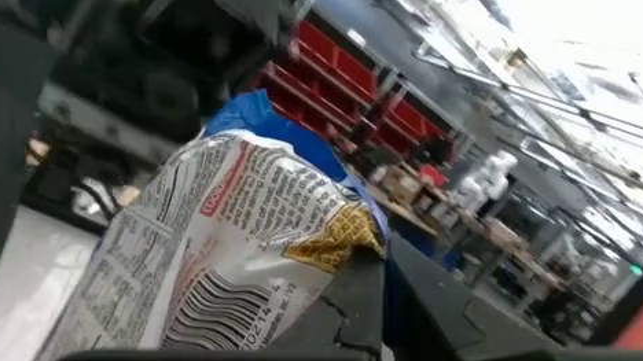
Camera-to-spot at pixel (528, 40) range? 15.1 ft
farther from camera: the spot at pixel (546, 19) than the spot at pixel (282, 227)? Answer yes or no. yes
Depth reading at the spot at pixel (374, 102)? 14.5 ft
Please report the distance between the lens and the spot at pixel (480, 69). 16.5 ft
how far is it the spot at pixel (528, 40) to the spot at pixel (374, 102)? 5.9 ft
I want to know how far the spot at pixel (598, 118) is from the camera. 15.2 ft
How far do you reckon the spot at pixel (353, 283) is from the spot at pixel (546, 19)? 17.3 ft
